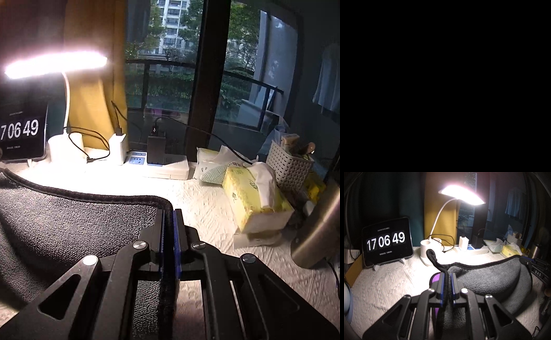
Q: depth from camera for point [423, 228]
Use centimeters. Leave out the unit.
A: 35.5
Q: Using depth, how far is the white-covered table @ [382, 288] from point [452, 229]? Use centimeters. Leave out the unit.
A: 36.4
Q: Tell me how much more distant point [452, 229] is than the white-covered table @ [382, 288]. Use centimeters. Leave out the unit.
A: 17.2
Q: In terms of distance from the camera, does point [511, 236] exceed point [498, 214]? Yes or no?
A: no
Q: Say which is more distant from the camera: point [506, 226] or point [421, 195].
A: point [506, 226]
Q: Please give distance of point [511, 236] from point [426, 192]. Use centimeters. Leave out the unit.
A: 56.3
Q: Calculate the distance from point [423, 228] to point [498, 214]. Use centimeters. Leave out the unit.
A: 221.9
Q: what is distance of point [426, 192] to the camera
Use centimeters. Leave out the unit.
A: 23.6
